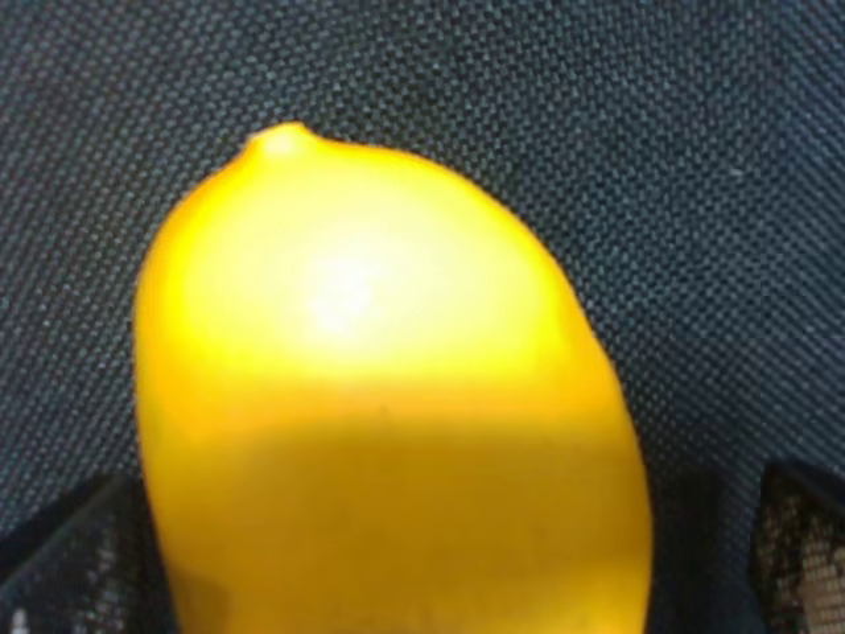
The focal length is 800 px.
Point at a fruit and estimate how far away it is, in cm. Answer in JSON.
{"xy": [388, 439], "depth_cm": 8.1}
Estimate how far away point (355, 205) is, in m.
0.09
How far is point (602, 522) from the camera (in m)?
0.09
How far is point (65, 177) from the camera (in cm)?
12.5
